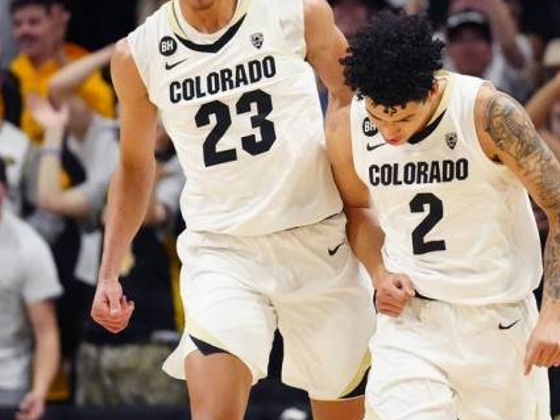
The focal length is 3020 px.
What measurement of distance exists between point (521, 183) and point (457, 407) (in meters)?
0.84

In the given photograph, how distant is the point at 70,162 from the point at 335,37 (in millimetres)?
7292

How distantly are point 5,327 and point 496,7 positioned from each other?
4.20 m

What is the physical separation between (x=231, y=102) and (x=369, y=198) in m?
0.80

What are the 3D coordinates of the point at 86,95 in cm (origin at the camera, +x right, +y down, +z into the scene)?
(-123, -73, 1918)

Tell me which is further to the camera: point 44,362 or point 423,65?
point 44,362

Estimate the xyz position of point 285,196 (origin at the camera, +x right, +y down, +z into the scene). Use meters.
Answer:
(0.02, -0.05, 11.14)

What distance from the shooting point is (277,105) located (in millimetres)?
11124

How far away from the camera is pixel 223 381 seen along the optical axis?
10602mm

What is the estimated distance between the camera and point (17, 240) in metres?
17.3

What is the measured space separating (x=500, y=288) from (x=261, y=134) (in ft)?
3.49

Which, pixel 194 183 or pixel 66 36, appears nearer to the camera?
pixel 194 183

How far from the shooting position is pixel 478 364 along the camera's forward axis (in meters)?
10.7

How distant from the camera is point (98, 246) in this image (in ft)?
58.2

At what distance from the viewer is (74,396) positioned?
1746 cm

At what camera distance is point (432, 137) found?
1071 centimetres

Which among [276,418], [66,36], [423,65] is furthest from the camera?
[66,36]

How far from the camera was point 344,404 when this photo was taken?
1157 centimetres

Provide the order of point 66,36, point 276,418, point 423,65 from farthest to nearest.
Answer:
point 66,36 > point 276,418 > point 423,65

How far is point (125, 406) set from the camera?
16.3 metres

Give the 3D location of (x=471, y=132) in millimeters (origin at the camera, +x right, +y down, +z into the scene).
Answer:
(675, -275, 10651)

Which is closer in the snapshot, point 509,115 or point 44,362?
point 509,115

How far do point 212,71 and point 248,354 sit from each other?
1.07 metres
